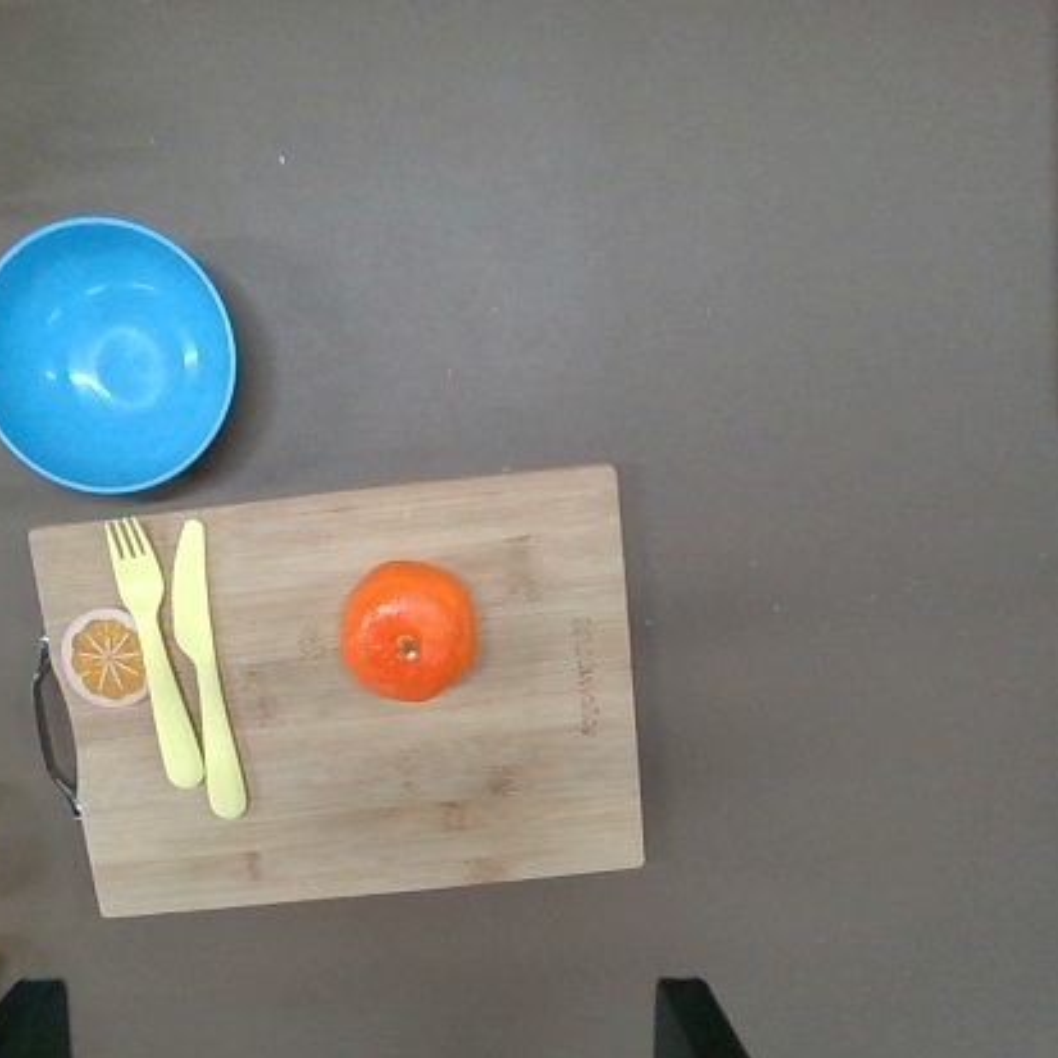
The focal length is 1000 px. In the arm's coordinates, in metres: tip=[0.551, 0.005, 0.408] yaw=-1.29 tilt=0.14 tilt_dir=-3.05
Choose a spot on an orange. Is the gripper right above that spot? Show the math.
Orange: at (411, 616)
Spot straight below the gripper: (424, 596)
Error right in the picture ≈ -0.007 m
Error up in the picture ≈ -0.009 m
Picture right, in the arm's axes = (cos(yaw), sin(yaw)) = (cos(-1.29), sin(-1.29)) = (0.277, -0.961)
Picture up, in the arm's axes = (-sin(yaw), cos(yaw)) = (0.961, 0.277)
Move = error right · picture right + error up · picture up = -0.007 · (0.277, -0.961) + (-0.009) · (0.961, 0.277) = (-0.011, 0.004) m
Target = tip + move = (0.551, 0.005) + (-0.011, 0.004) = (0.540, 0.009) m
Length of the move = √((-0.011)² + 0.004²) = 0.012 m
Lined up (within 0.02 m)? 0.012 < 0.02, so yes
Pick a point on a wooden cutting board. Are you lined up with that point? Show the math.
Wooden cutting board: at (503, 780)
Spot straight below the gripper: (424, 596)
Error right in the picture ≈ 0.042 m
Error up in the picture ≈ -0.118 m
Picture right, in the arm's axes = (cos(yaw), sin(yaw)) = (cos(-1.29), sin(-1.29)) = (0.277, -0.961)
Picture up, in the arm's axes = (-sin(yaw), cos(yaw)) = (0.961, 0.277)
Move = error right · picture right + error up · picture up = 0.042 · (0.277, -0.961) + (-0.118) · (0.961, 0.277) = (-0.102, -0.073) m
Target = tip + move = (0.551, 0.005) + (-0.102, -0.073) = (0.449, -0.068) m
Length of the move = √((-0.102)² + (-0.073)²) = 0.125 m
Lined up (within 0.02 m)? 0.125 ≥ 0.02, so no
